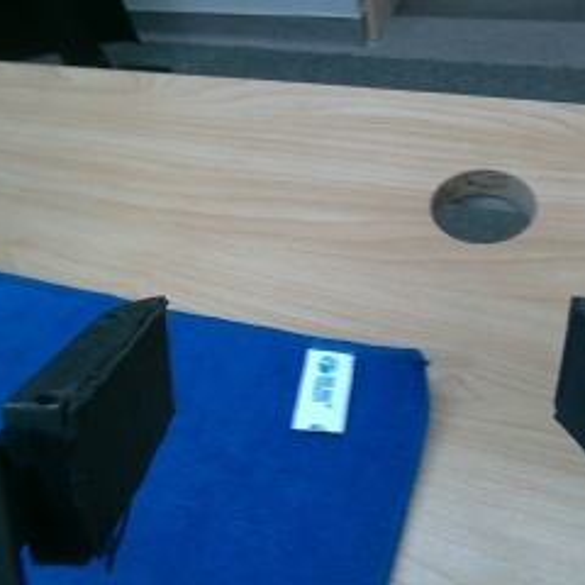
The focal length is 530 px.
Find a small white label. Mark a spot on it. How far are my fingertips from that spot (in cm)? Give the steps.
Where the fingertips would meet: pixel (362, 323), depth ≈ 11.2 cm
Small white label: pixel (327, 379), depth ≈ 21.7 cm
Forward = object depth - fingertip depth = 21.7 - 11.2 = 10.5 cm
Right of the fingertips ≈ -0.6 cm
Down from the fingertips ≈ 2.9 cm
Straight-line distance = √(forward² + right² + down²) = √(10.5² + (-0.6)² + 2.9²) = 10.9 cm
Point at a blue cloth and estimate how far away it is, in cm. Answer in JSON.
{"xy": [274, 503], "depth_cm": 19.2}
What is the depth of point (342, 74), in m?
1.37
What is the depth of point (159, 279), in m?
0.27
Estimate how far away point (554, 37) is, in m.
1.29
